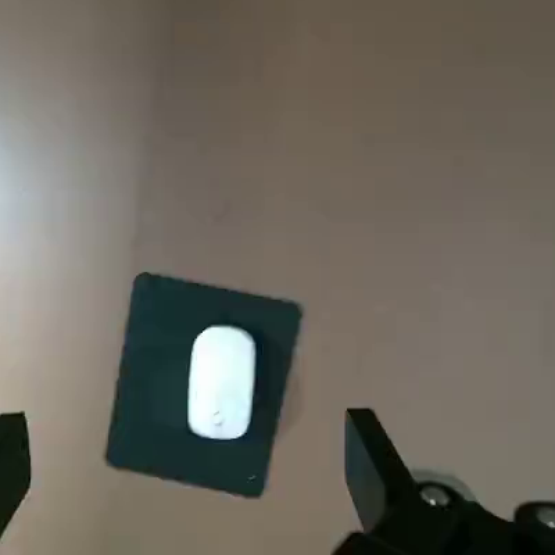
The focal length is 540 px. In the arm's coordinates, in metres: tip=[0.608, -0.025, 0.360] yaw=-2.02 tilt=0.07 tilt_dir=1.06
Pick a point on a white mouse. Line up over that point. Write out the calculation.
White mouse: pixel (224, 353)
Going straight down, the gripper lands at: (241, 240)
Gap right in the picture ≈ -0.014 m
Gap up in the picture ≈ -0.099 m
Picture right, in the arm's axes = (cos(yaw), sin(yaw)) = (cos(-2.02), sin(-2.02)) = (-0.434, -0.901)
Picture up, in the arm's axes = (-sin(yaw), cos(yaw)) = (0.901, -0.434)
Move = gap right × picture right + gap up × picture up = -0.014 × (-0.434, -0.901) + (-0.099) × (0.901, -0.434) = (-0.083, 0.056) m
Target = tip + move = (0.608, -0.025) + (-0.083, 0.056) = (0.525, 0.031) m
Distance to move = √((-0.083)² + 0.056²) = 0.100 m
Lined up before the move (within 0.02 m)? 0.100 ≥ 0.02, so no
